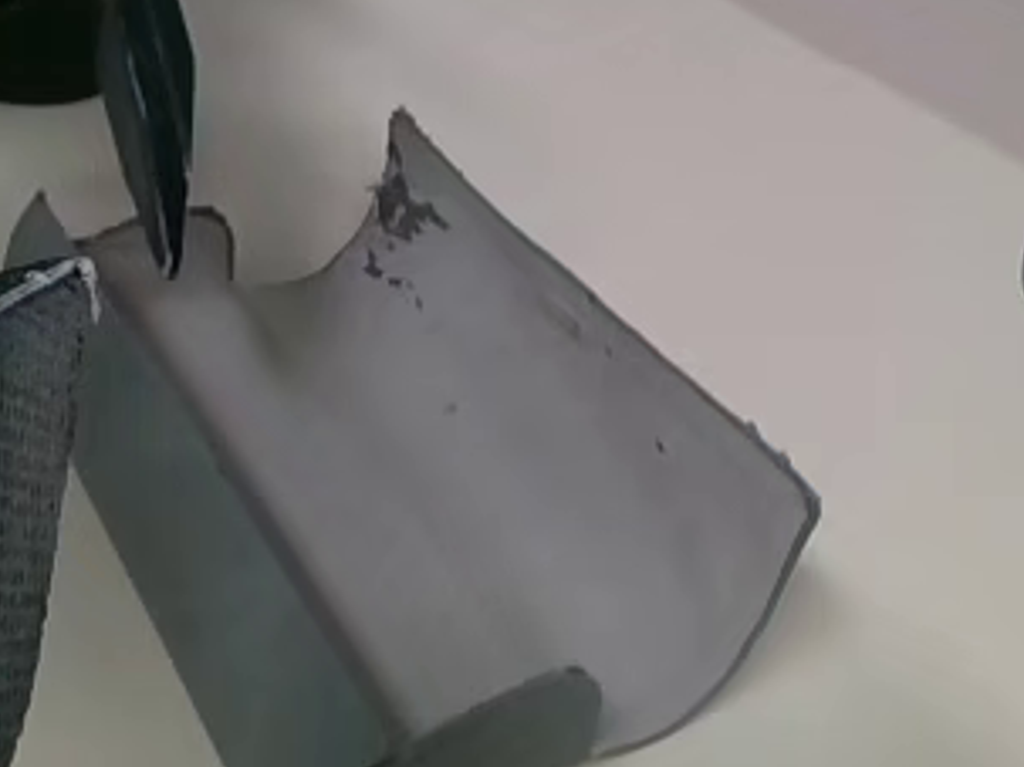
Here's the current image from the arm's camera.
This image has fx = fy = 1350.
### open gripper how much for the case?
Approximately 12 centimeters.

